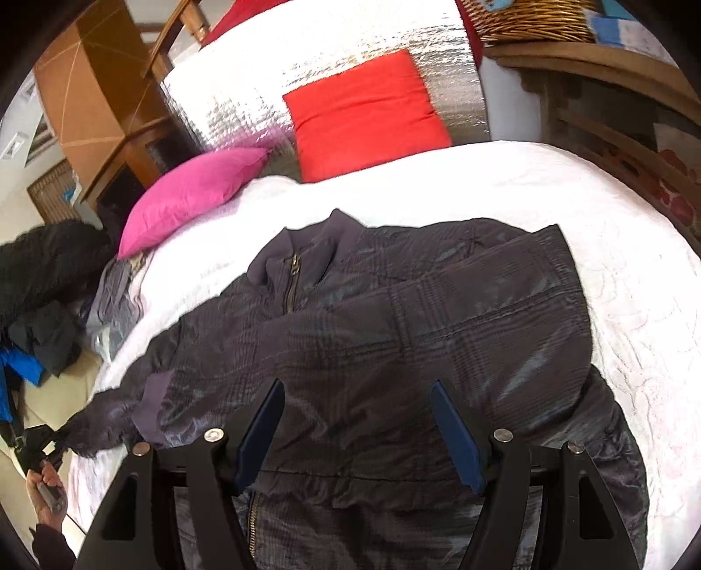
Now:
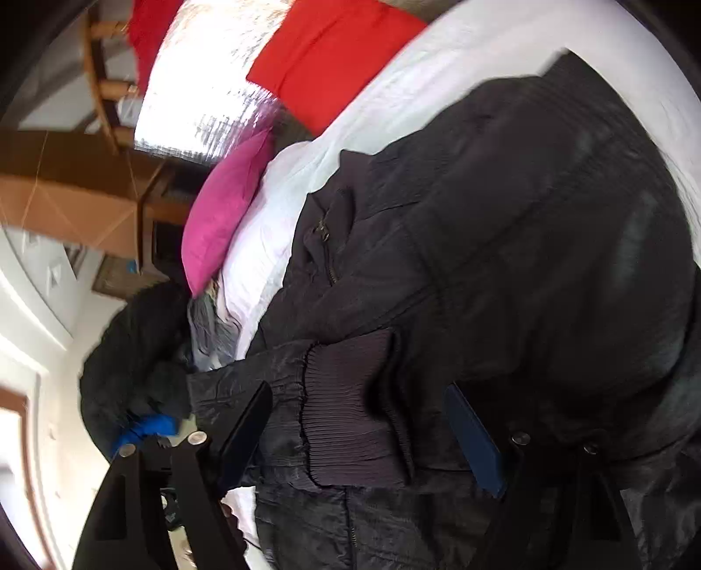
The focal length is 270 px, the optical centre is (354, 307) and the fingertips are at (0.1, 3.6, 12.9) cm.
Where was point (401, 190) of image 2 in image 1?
[387, 264]
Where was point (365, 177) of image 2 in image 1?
[353, 240]
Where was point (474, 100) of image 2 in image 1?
[473, 227]
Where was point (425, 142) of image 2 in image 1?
[419, 238]
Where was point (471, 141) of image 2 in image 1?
[459, 254]
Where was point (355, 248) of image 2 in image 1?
[326, 291]
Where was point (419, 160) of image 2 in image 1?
[410, 249]
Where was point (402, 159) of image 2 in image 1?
[394, 242]
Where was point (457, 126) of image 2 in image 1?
[452, 239]
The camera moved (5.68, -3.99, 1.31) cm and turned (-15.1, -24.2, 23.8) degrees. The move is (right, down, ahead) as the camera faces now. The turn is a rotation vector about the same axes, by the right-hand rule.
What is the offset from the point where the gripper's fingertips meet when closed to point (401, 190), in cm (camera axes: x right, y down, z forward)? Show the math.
Match in image 1: (387, 264)
Lens distortion: small
With the camera's turn undone = (387, 264) rotated by (15.1, 24.2, -23.8) degrees = (479, 134)
Parallax in x = 479 - 401 = 78 px
Pixels from centre = 479 - 354 = 125 px
Depth = (focal length * move right - pixels from centre * move ahead) / parallax = (270 * 5.68 - 125 * 1.31) / 78 = (1533.6 - 163.75) / 78 = 1369.85 / 78 = 17.6 cm
Right of the camera ≈ 3.3 cm
Down from the camera ≈ -8.3 cm
Offset = (right, down, depth) - fingertips = (3.3, -8.3, 17.6) - (0.1, 3.6, 12.9) = (3.2, -11.9, 4.7) cm
Would closing now pinch that exact spot? no
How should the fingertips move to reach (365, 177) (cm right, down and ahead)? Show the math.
Match in image 1: (353, 240)
Lens distortion: small
With the camera's turn undone = (353, 240) rotated by (15.1, 24.2, -23.8) degrees = (427, 131)
Parallax in x = 427 - 365 = 62 px
Pixels from centre = 427 - 354 = 73 px
Depth = (focal length * move right - pixels from centre * move ahead) / parallax = (270 * 5.68 - 73 * 1.31) / 62 = (1533.6 - 95.63) / 62 = 1437.97 / 62 = 23.2 cm
Right of the camera ≈ 1.0 cm
Down from the camera ≈ -12.2 cm
Offset = (right, down, depth) - fingertips = (1.0, -12.2, 23.2) - (0.1, 3.6, 12.9) = (0.9, -15.8, 10.3) cm
Would closing now pinch that exact spot? no
